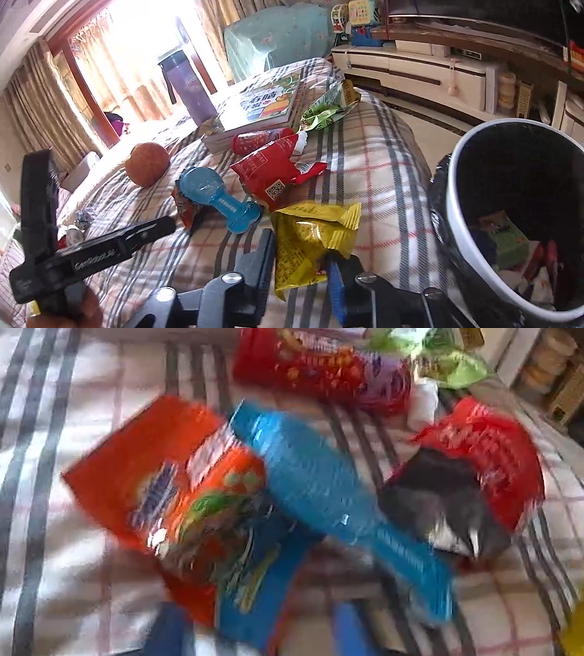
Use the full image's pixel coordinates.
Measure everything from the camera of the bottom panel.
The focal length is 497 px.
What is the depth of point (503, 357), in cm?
105.7
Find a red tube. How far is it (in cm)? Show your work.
Position in the image: (321, 369)
Edges: (235, 349), (411, 389)
Size in pixels = sqrt((411 - 235)^2 + (389 - 349)^2) = 180 px
True size: about 9.1 cm
Depth = focal length * true size / size in pixels = 497 * 9.1 / 180 = 25.1 cm
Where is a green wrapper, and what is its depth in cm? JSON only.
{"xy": [433, 345], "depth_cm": 27.5}
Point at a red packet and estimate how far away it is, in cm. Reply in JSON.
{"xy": [481, 458], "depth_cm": 17.3}
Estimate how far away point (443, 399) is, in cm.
27.8
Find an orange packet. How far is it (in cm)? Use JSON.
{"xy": [185, 506], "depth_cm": 13.9}
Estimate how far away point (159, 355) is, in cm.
24.5
